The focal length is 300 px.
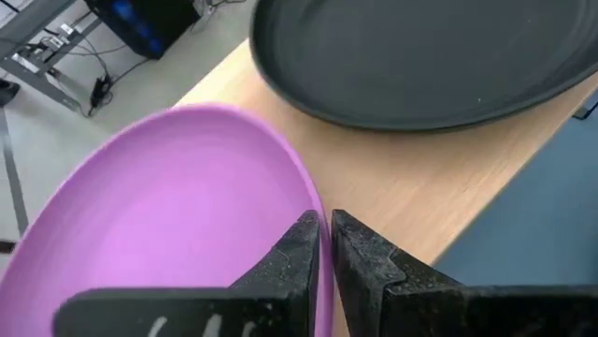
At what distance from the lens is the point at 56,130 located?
210.6 centimetres

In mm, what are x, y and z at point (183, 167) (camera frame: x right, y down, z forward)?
(-66, -3, 169)

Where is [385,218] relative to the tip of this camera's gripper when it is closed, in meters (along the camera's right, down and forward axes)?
(0.028, 0.002, 0.028)

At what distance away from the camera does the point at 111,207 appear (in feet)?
0.569

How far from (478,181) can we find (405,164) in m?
0.032

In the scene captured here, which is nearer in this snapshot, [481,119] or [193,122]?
[481,119]

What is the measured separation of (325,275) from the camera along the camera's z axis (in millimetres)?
100

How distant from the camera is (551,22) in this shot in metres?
0.142

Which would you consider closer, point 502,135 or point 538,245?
point 502,135

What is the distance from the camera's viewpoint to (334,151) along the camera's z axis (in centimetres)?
16.2

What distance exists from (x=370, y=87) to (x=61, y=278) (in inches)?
7.77

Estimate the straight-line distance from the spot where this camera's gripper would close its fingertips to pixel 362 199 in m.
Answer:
0.041

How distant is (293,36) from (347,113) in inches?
2.99

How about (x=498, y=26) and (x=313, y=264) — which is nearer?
(x=313, y=264)

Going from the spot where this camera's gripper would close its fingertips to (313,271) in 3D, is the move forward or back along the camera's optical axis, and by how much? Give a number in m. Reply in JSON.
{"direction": "back", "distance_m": 0.040}

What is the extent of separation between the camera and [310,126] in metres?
0.174

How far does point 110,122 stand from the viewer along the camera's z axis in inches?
76.45

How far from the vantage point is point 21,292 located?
157 mm

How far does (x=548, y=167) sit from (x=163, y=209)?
0.301 m

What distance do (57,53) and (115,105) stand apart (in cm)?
57.1

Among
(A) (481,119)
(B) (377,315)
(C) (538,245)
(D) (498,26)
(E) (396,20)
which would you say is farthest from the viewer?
(C) (538,245)

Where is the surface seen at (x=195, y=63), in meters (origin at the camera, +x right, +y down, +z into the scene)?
(-0.674, -0.692, 1.920)

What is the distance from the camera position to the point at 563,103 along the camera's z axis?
5.23 inches

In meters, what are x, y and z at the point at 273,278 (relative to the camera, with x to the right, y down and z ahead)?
(-0.006, 0.021, 0.059)

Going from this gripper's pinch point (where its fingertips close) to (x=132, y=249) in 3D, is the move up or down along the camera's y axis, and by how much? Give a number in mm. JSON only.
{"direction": "down", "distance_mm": 23}

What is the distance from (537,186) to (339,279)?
245mm

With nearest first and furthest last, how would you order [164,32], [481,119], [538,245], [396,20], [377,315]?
[377,315]
[481,119]
[396,20]
[538,245]
[164,32]
